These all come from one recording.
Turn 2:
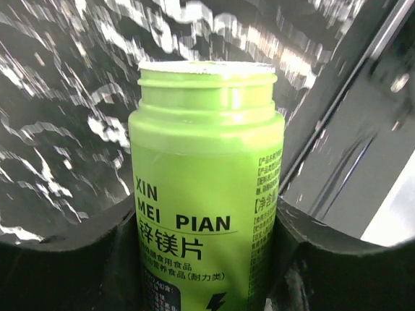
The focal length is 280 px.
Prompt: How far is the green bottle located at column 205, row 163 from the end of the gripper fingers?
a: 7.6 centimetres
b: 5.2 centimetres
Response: a

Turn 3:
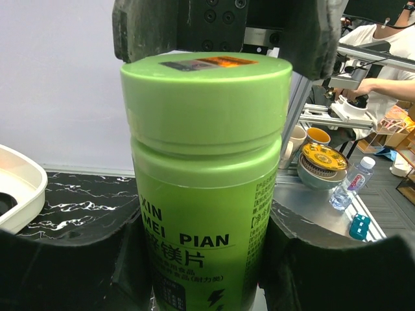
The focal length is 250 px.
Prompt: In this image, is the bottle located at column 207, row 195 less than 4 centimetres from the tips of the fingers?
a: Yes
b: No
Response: b

